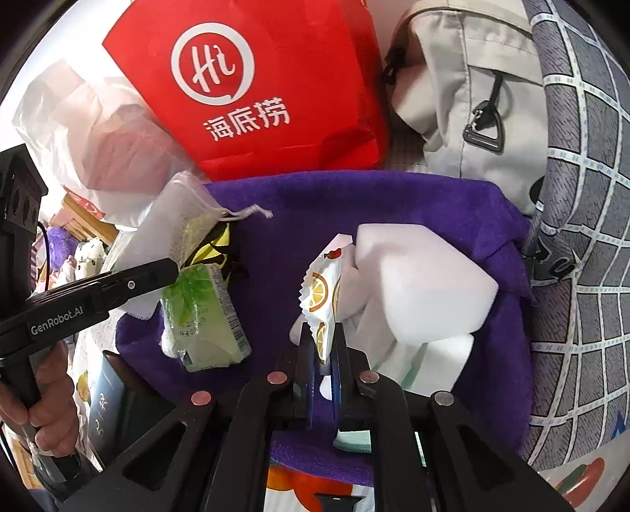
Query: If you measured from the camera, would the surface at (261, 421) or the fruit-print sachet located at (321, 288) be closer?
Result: The surface at (261, 421)
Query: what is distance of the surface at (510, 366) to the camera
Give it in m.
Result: 0.093 m
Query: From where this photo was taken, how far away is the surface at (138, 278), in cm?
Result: 12.2 cm
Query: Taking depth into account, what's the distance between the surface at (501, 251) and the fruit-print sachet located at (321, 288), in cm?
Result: 11.7 cm
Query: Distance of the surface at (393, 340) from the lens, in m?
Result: 0.122 m
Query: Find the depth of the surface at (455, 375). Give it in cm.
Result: 9.4 cm
